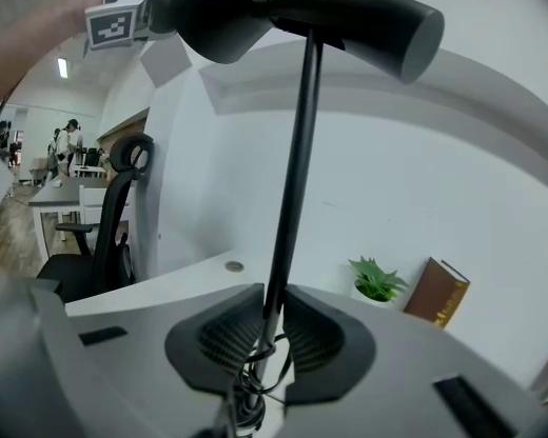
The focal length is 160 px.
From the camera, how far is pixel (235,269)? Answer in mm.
Depth: 517mm.
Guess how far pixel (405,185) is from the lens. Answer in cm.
The camera is 34.8cm from pixel (405,185).
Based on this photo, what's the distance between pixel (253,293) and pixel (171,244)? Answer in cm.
Looks like 72.3cm.
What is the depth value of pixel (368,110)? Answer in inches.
Depth: 14.3in.
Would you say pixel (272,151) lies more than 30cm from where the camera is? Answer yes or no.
yes
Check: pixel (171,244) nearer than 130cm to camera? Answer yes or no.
yes
